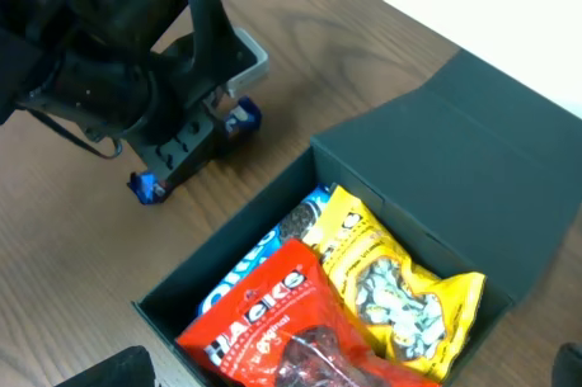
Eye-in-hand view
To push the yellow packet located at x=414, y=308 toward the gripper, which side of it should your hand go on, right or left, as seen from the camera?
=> right
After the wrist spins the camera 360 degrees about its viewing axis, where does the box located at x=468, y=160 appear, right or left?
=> right
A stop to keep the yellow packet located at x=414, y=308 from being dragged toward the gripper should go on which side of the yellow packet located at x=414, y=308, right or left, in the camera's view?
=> left
